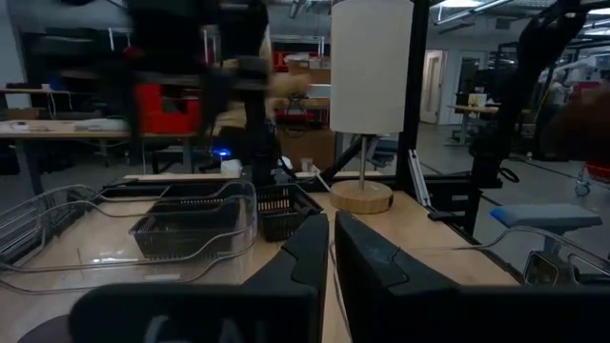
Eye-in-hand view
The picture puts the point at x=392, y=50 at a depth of 617mm.
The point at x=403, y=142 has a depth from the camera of 786mm.
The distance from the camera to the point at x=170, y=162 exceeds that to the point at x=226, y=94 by 2933mm.
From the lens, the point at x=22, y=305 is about 367mm away.
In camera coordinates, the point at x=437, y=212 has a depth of 664mm.
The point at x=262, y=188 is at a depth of 688mm.
